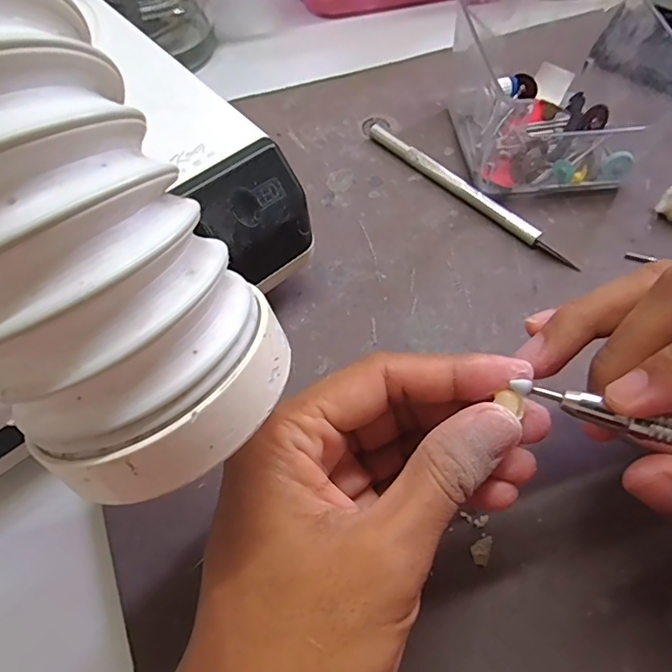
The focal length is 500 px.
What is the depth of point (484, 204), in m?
0.269
